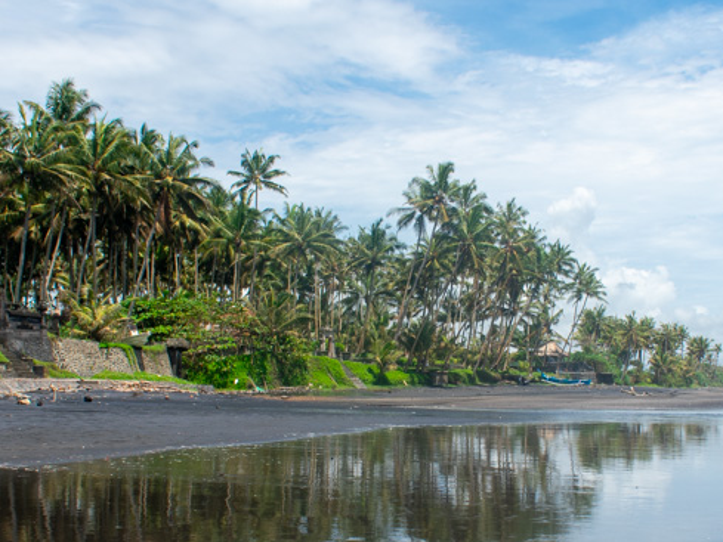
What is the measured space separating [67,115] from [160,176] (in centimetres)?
914

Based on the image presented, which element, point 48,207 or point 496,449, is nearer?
point 496,449

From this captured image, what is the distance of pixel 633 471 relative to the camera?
15.0 metres

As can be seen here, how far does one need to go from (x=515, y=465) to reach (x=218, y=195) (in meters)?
53.2

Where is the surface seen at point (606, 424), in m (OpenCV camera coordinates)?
(9.26, 5.79, 31.71)

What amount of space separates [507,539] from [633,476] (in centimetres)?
654

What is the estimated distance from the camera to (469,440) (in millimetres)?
22496

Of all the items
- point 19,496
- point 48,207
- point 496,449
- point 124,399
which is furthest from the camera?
point 48,207

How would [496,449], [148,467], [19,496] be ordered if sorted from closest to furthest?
1. [19,496]
2. [148,467]
3. [496,449]

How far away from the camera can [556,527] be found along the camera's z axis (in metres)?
9.32

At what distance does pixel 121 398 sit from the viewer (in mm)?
38787

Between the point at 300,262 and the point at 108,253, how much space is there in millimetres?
16312

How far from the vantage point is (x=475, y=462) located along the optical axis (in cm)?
1652

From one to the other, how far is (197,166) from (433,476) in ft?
164

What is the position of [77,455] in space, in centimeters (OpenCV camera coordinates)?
(-518, 341, 1607)

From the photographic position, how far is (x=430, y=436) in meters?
24.1

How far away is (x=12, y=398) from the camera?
32064 millimetres

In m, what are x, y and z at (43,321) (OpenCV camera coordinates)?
(-16.21, 2.69, 45.76)

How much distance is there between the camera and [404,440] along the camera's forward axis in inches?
871

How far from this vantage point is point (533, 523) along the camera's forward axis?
9583 millimetres

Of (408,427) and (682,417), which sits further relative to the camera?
(682,417)

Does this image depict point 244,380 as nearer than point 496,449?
No

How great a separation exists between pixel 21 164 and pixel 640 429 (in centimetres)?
3582
